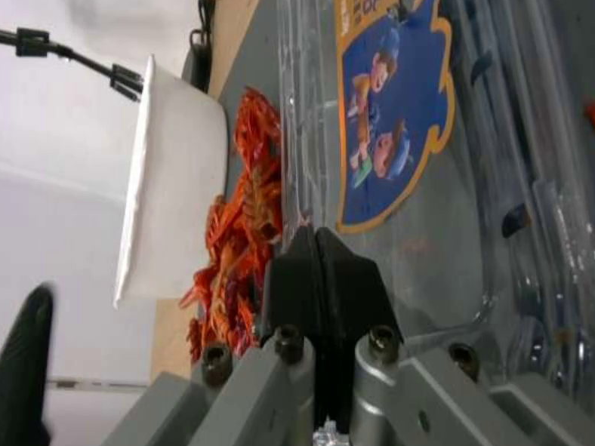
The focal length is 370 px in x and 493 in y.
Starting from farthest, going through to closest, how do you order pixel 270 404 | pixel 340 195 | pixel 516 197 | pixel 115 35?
pixel 115 35, pixel 340 195, pixel 516 197, pixel 270 404

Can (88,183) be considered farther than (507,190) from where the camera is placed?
Yes

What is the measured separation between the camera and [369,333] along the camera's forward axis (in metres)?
0.09

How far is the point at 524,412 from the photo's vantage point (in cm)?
7.5

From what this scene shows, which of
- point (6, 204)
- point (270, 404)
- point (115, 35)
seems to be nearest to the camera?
point (270, 404)

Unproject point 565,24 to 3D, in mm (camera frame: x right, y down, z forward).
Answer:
(77, -43, 108)

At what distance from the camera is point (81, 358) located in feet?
3.39

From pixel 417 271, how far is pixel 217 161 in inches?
10.99

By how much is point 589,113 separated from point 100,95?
91.3 centimetres

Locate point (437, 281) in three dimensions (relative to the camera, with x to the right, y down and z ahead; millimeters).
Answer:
(51, 16, 134)

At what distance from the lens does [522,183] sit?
0.11 metres

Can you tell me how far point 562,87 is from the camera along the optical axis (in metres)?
0.11

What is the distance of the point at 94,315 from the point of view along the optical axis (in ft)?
3.48

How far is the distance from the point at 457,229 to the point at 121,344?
1169 millimetres

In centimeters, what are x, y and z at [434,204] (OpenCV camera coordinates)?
(5.1, -0.5, 13.9)

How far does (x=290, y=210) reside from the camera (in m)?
0.23

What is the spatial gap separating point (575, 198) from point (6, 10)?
0.86 meters

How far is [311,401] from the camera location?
90mm

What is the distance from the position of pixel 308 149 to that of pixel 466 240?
0.12 meters

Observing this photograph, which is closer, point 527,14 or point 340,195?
point 527,14

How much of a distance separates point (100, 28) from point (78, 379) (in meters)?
0.75

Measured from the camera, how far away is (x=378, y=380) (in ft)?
0.28

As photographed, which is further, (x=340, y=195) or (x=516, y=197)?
(x=340, y=195)
